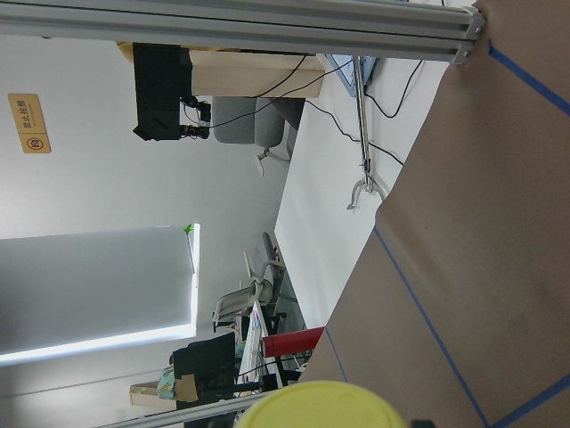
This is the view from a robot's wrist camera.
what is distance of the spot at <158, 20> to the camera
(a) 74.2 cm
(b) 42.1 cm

(b) 42.1 cm

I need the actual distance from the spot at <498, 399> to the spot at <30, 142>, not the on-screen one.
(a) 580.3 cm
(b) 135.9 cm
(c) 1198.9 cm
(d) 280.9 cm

(d) 280.9 cm

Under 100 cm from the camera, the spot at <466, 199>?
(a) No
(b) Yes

(b) Yes

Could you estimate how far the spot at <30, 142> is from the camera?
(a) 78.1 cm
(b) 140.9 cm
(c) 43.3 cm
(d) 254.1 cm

(d) 254.1 cm

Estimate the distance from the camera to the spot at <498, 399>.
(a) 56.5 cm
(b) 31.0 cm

(a) 56.5 cm

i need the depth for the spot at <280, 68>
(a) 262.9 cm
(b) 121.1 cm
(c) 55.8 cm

(b) 121.1 cm

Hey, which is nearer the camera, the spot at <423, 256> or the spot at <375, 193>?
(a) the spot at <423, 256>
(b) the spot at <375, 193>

(a) the spot at <423, 256>

